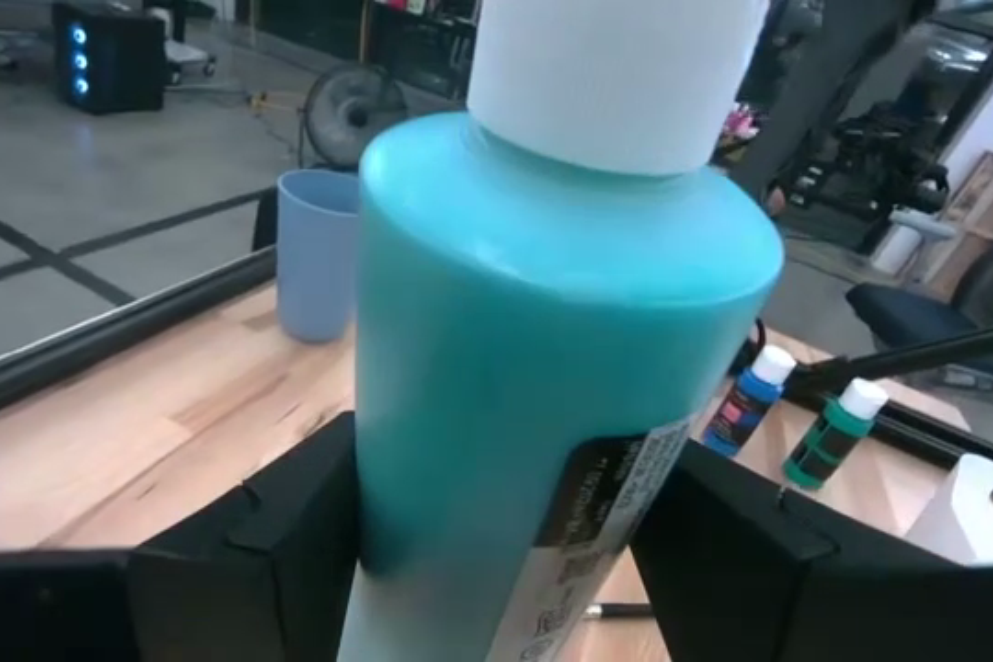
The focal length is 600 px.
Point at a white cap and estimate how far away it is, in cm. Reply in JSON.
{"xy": [607, 74], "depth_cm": 5.1}
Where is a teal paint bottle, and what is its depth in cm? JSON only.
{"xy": [570, 258], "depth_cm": 5.3}
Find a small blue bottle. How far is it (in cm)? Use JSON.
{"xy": [754, 392], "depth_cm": 48.1}
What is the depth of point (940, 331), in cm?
190.3
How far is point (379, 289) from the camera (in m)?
0.063
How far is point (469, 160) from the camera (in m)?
0.060
